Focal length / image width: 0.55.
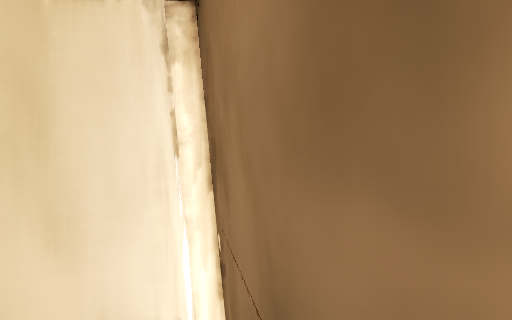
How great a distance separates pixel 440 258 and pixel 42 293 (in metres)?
0.144

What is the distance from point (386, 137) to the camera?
15.1cm

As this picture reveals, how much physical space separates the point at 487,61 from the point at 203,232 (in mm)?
1383

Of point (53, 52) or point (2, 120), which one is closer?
point (2, 120)

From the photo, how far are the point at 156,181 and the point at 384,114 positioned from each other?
258 mm

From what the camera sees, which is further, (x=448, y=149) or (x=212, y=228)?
(x=212, y=228)

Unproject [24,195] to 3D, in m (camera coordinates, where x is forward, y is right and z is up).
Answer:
(0.066, -0.054, -0.008)

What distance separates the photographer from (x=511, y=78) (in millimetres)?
91

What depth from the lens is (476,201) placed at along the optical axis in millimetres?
106

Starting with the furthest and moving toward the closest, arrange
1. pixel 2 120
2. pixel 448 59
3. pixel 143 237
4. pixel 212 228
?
1. pixel 212 228
2. pixel 143 237
3. pixel 448 59
4. pixel 2 120

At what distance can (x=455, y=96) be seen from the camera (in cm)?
11.0

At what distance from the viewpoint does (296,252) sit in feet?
1.002

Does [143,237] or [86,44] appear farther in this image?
[143,237]

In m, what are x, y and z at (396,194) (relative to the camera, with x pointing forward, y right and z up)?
(0.148, 0.073, -0.018)

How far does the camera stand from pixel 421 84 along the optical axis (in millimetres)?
126

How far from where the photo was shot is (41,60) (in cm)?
8.1

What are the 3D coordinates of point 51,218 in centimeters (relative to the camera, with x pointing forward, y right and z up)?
(7.8, -5.6, -1.6)

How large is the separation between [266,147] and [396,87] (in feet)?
0.810

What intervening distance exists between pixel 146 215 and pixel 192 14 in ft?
4.362

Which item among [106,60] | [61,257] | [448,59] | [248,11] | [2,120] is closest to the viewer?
[2,120]

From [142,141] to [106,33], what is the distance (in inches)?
4.27

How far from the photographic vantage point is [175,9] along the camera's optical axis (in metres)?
1.313

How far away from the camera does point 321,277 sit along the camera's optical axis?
24.9cm
